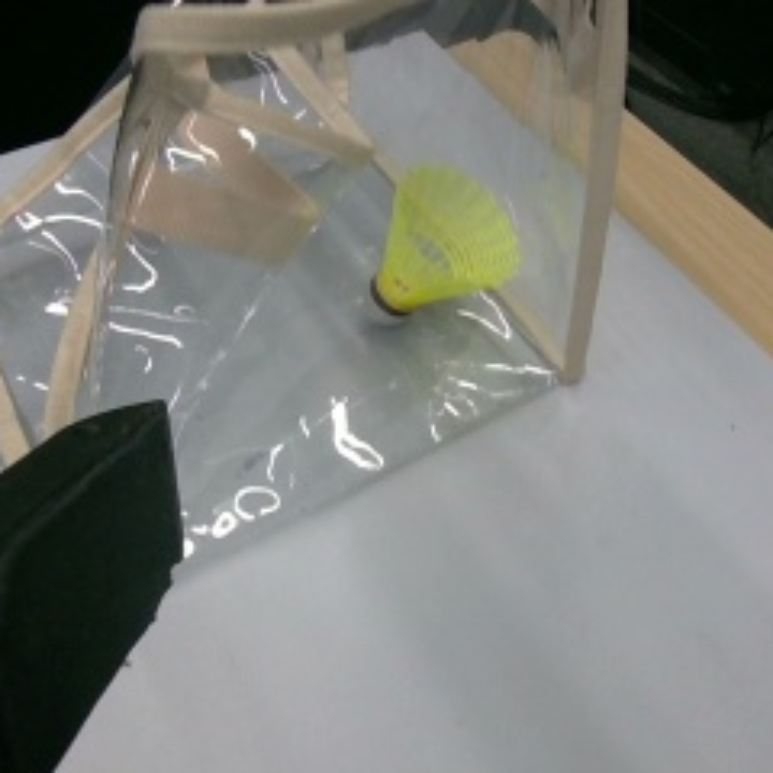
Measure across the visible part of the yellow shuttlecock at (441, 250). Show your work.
Actual size ≈ 6.4 cm
Edge pixels: (417, 165), (455, 298)
Apparent size = √((455 - 417)² + (298 - 165)²) = 138 px
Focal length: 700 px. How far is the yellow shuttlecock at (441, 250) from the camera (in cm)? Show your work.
Distance = focal length × actual size / apparent size = 700 × 6.4 / 138 = 32.5 cm
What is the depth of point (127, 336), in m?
0.342
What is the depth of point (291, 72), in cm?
31.2
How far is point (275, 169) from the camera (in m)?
0.299
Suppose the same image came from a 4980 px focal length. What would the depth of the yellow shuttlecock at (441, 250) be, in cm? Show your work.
Distance = focal length × actual size / apparent size = 4980 × 6.4 / 138 = 231.0 cm
